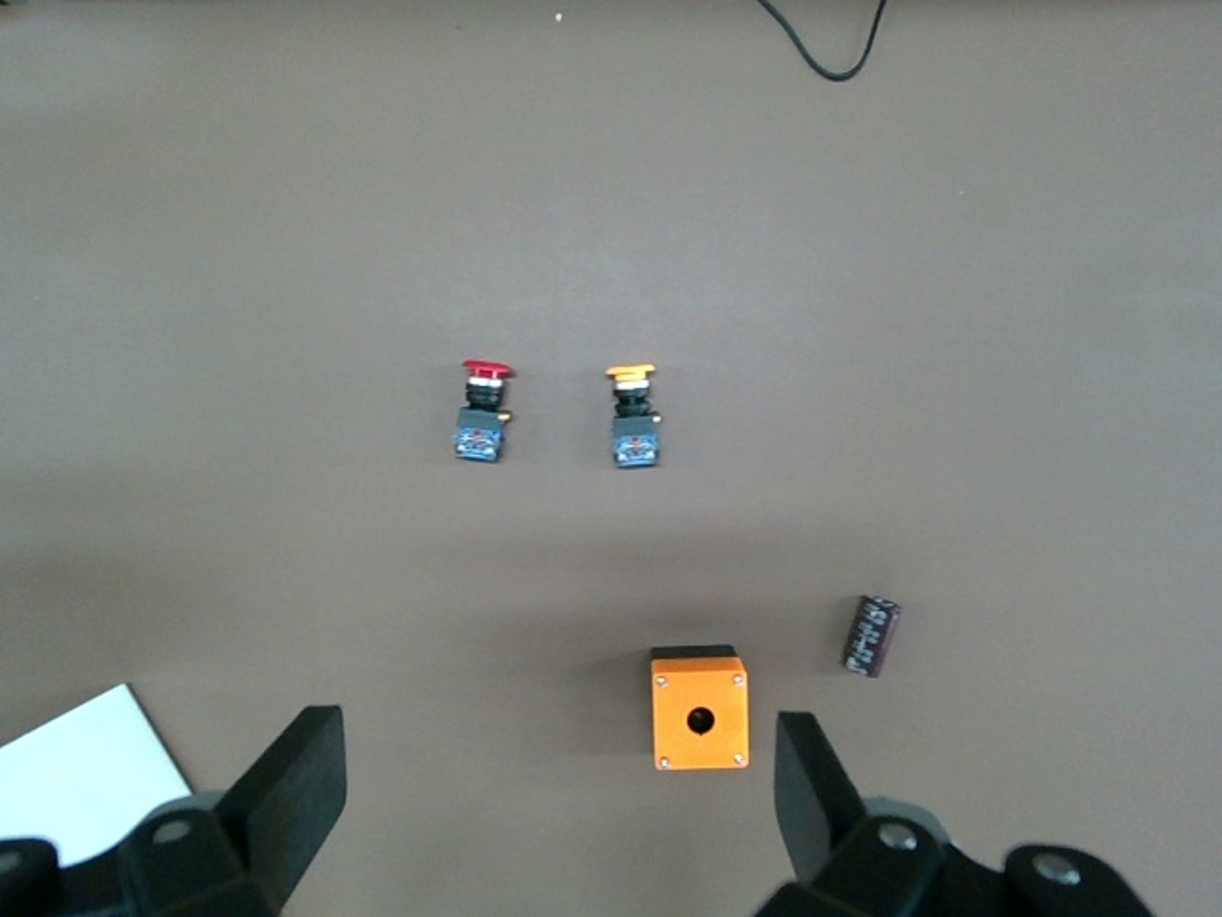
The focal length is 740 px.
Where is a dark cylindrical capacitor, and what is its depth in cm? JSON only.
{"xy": [875, 616], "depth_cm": 60.2}
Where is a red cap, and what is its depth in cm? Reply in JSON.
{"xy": [482, 367], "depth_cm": 58.3}
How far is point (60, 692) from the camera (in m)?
0.638
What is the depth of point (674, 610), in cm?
62.5
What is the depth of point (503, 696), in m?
0.634
